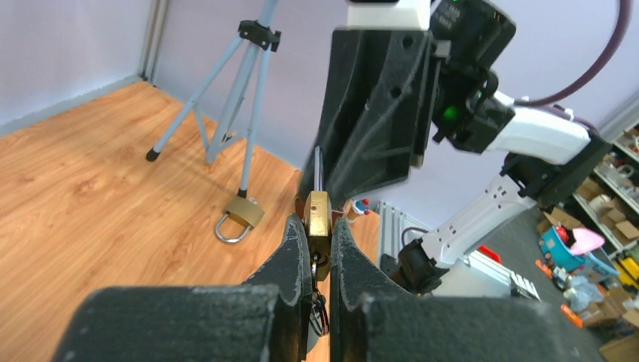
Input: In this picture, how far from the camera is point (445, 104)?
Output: 31.4 cm
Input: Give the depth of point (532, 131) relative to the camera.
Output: 37.8 cm
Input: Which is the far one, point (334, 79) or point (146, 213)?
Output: point (146, 213)
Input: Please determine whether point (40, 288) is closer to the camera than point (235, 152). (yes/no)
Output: yes
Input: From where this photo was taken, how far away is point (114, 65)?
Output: 73.9 cm
